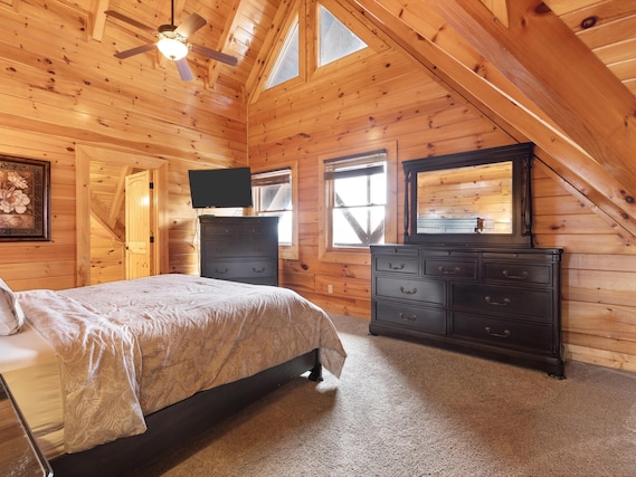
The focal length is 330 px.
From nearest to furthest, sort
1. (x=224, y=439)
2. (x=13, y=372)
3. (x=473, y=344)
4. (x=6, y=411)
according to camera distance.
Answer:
(x=6, y=411) < (x=13, y=372) < (x=224, y=439) < (x=473, y=344)

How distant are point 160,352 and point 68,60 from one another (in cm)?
388

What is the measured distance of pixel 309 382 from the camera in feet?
7.72

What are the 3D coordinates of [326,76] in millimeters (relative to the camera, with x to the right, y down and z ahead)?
(111, -2200, 4471)

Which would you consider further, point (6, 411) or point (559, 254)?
point (559, 254)

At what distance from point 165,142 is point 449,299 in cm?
400

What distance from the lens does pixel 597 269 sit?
2817 millimetres

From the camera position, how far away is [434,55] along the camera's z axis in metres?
2.23

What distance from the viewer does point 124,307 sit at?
1.75 meters

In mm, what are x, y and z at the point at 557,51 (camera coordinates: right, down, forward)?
(732, -574, 1047)

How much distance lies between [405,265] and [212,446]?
2.25 m

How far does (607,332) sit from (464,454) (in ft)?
6.61

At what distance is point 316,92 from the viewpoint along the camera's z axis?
4574 mm

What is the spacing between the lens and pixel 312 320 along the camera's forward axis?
7.41ft

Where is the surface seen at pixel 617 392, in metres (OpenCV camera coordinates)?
(2.01, 1.04, 2.31)

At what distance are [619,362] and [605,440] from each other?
52.1 inches

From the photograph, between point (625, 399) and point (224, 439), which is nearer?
point (224, 439)

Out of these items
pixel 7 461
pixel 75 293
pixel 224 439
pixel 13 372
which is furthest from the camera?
pixel 75 293

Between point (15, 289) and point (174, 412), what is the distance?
2.98m

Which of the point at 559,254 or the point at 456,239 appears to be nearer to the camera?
the point at 559,254

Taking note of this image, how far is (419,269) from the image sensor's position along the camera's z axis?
3.16 m

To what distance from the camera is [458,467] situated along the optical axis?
5.07ft

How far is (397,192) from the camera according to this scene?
3.87 meters
